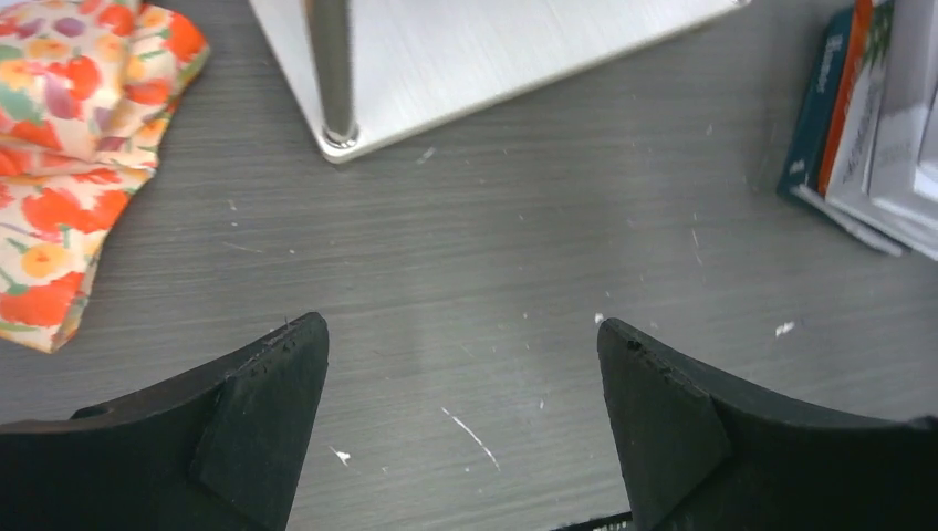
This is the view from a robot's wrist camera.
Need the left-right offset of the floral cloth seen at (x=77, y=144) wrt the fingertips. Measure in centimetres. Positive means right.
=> -30.0
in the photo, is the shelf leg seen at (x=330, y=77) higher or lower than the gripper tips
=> higher
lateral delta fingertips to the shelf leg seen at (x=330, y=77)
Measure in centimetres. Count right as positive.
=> -8.5
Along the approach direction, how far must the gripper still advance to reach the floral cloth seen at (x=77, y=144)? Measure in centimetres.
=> 22.7
